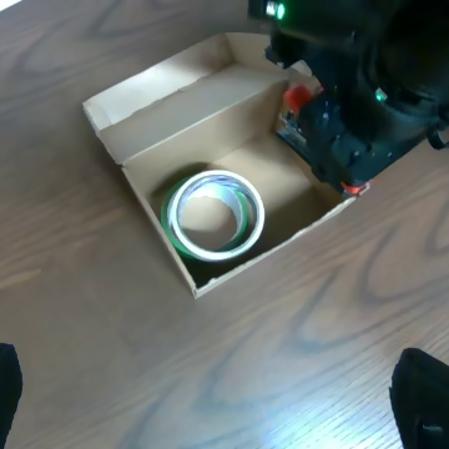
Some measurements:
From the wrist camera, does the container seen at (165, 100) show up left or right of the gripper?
left

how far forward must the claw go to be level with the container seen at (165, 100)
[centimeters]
44.1 cm

